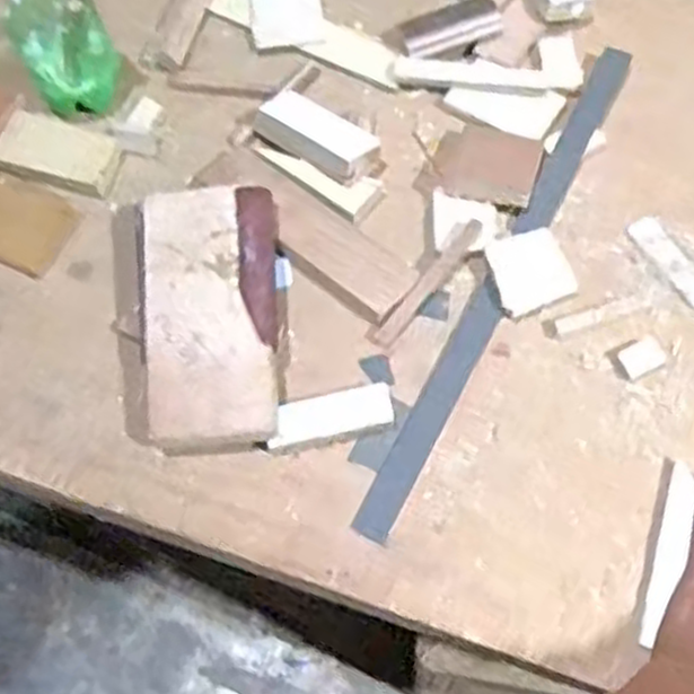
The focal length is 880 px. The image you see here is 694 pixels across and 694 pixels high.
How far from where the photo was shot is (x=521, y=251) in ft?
1.74

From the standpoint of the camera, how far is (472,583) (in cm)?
46.4

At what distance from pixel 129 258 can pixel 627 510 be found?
322 mm

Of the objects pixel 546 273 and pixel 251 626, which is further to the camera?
pixel 251 626

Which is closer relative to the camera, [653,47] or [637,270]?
[637,270]

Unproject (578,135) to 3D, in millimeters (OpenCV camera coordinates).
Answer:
(146, -132, 562)

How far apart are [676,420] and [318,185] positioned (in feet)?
0.82

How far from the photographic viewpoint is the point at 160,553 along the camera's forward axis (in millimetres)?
1282

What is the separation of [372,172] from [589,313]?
160 mm

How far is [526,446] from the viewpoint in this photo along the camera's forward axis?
494mm

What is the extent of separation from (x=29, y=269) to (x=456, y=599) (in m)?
0.33

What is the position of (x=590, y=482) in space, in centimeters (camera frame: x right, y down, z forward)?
(13.4, 7.5, 48.3)

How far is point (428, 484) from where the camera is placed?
48.7 centimetres

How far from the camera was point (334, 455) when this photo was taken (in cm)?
49.7

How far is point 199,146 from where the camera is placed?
57.8 centimetres

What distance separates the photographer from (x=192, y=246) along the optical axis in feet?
1.68

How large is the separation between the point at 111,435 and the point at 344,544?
149 mm

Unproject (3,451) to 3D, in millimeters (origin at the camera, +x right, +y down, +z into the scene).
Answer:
(-201, 62, 517)

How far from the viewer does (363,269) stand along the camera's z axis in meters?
0.54

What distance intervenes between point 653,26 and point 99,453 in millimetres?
447

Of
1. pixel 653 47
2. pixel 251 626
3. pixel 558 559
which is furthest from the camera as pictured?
pixel 251 626

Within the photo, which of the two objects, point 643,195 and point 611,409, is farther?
point 643,195

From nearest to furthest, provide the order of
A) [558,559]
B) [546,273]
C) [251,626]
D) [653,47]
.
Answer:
[558,559], [546,273], [653,47], [251,626]
